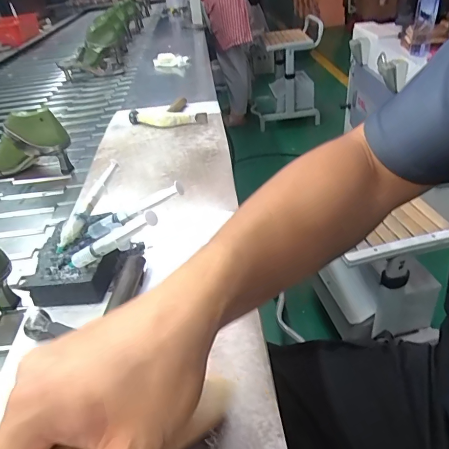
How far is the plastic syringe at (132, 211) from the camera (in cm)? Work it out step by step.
Edges: (87, 235), (182, 186)
Physical size across the line of sight ≈ 12.1 cm
Size in the image = √((182 − 87)² + (235 − 186)²) = 107 px
Focal length ≈ 390 px
Depth = focal length × physical size ÷ size in the image = 390 × 12.1 ÷ 107 = 44.1 cm
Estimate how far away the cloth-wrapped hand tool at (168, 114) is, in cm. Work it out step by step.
Edges: (129, 121), (206, 112)
Physical size across the line of sight ≈ 17.0 cm
Size in the image = √((206 − 129)² + (121 − 112)²) = 78 px
Depth = focal length × physical size ÷ size in the image = 390 × 17.0 ÷ 78 = 85.0 cm
